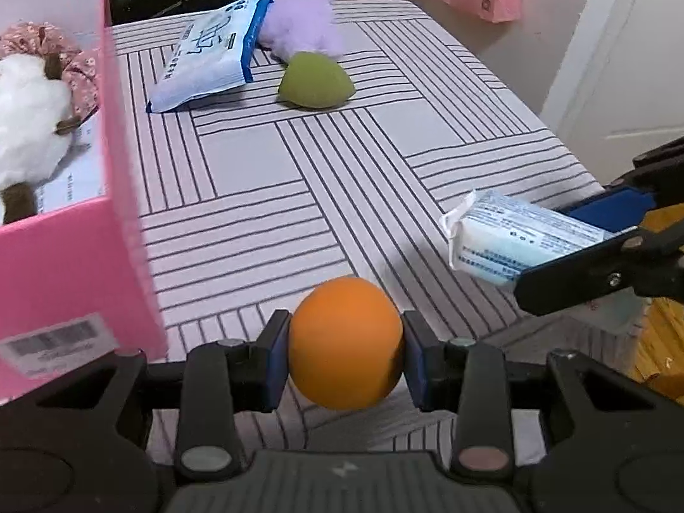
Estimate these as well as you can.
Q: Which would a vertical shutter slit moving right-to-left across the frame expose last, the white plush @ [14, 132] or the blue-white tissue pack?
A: the white plush
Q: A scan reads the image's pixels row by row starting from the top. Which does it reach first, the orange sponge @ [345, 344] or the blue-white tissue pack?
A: the blue-white tissue pack
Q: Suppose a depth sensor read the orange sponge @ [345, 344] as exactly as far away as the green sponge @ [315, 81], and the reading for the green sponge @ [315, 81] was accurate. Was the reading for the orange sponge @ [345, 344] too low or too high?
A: too high
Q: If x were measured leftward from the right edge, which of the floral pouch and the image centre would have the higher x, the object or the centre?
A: the object
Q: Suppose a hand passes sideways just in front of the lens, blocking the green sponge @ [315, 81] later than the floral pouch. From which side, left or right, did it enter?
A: left
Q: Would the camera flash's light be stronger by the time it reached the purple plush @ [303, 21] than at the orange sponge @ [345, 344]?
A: no
